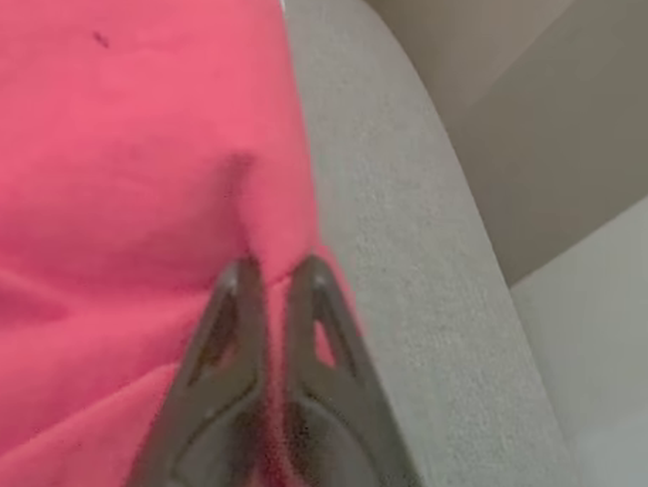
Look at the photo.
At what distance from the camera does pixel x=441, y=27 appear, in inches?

~17 in

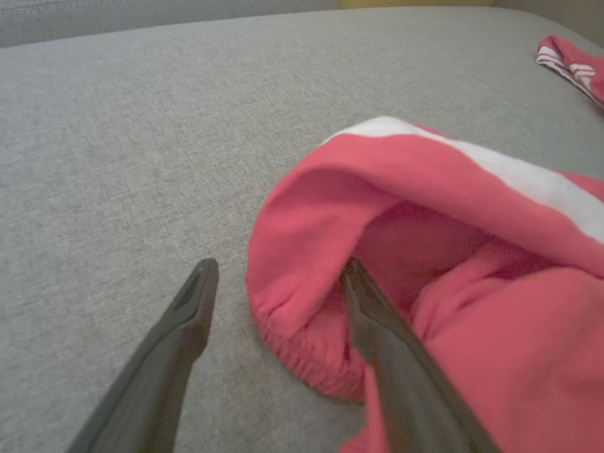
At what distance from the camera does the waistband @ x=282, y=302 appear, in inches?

~4 in

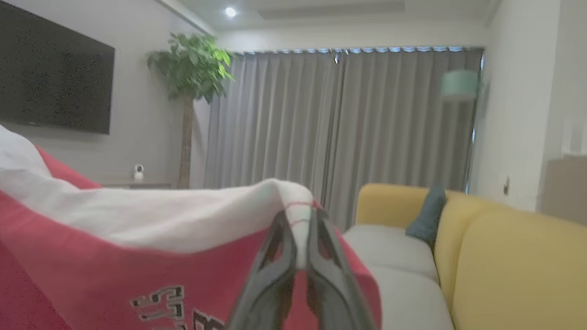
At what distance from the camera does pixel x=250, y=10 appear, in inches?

~149 in

